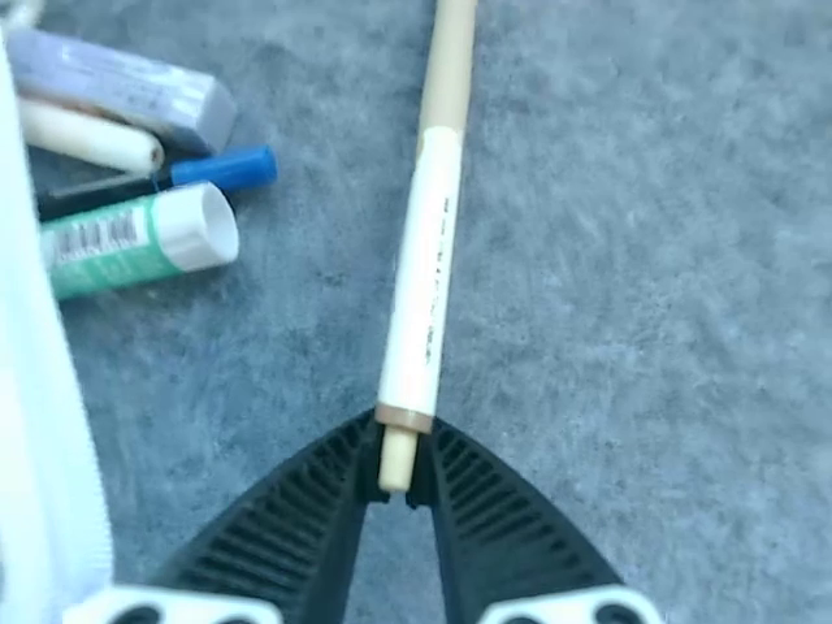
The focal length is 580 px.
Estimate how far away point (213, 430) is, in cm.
15.0
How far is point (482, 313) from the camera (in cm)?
14.9
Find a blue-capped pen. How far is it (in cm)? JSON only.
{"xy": [222, 169], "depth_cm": 15.2}
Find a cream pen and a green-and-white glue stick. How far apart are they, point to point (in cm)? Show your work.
Cream pen: at (85, 138), depth ≈ 15.4 cm
Green-and-white glue stick: at (138, 241), depth ≈ 14.3 cm
Gap in the image plane ≈ 3.4 cm
Depth gap = 15.4 - 14.3 = 1.1 cm
Straight-line distance = sqrt(gap in the image plane^2 + depth gap^2) = sqrt(3.4^2 + 1.1^2) = 3.6 cm
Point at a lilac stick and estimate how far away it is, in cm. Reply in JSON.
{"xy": [125, 87], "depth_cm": 15.2}
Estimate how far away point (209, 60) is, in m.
0.165
